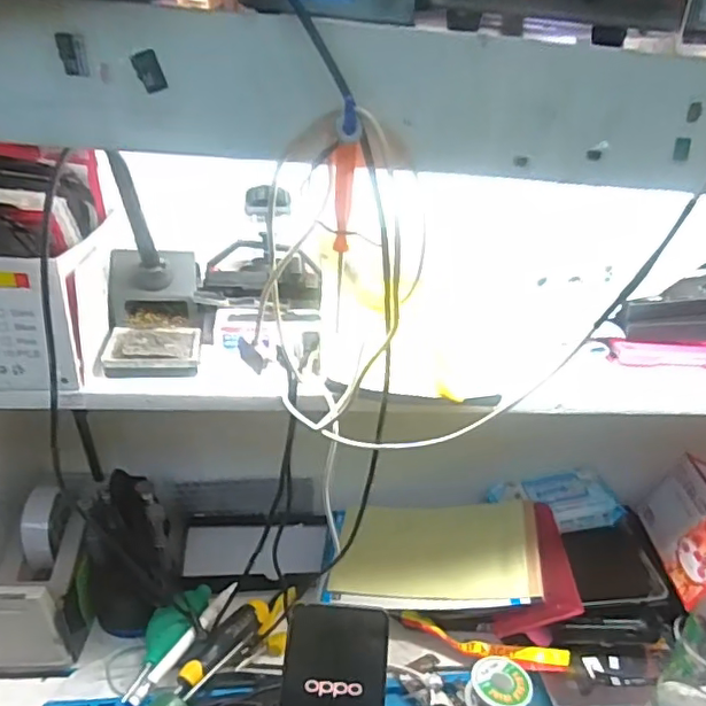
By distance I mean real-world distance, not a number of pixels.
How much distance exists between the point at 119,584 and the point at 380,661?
29.3 cm

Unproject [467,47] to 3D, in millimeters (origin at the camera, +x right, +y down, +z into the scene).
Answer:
(53, -132, 319)

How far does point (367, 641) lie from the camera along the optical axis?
16.57 inches

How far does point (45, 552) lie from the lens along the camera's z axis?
23.57 inches

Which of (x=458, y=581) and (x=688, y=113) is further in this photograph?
(x=458, y=581)

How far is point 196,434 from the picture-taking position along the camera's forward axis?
0.710 metres

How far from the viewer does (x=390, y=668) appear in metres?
0.551

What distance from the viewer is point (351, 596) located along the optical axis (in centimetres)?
60.6

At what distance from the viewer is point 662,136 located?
33.9 centimetres

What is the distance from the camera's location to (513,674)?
523 mm

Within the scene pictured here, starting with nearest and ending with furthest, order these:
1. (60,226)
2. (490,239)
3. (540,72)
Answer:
(540,72) < (60,226) < (490,239)

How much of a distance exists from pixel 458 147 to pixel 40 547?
0.520 metres

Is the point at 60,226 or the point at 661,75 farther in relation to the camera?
the point at 60,226

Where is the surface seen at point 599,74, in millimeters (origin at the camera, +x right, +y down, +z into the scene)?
(115, -124, 321)

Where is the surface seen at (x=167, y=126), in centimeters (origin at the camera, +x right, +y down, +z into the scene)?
(-8.4, -9.8, 32.3)

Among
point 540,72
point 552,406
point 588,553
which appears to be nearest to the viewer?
point 540,72

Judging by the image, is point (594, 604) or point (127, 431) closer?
point (594, 604)

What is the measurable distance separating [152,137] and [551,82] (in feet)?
0.610

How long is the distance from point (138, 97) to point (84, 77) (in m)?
0.023

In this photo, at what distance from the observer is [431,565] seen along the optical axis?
2.080 ft

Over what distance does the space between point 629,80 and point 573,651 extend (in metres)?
0.490

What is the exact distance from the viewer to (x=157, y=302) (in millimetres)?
593

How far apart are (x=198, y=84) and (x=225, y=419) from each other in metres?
0.440
